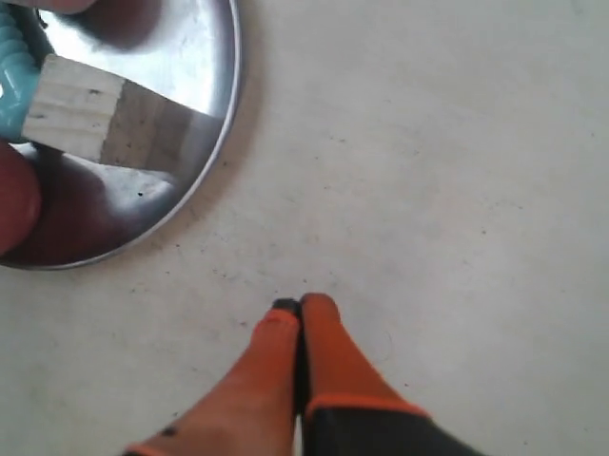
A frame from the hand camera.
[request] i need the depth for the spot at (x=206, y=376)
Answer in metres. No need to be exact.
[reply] 0.30
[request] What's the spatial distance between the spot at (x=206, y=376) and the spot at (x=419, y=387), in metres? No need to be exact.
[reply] 0.13
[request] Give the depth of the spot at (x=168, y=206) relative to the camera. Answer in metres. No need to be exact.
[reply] 0.29
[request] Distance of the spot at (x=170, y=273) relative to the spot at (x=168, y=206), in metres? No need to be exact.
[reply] 0.04
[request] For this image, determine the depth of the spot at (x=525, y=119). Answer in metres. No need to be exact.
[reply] 0.26
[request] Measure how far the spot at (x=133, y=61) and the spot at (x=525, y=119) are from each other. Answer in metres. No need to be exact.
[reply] 0.24
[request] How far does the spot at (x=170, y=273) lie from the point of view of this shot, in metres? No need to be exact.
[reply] 0.30
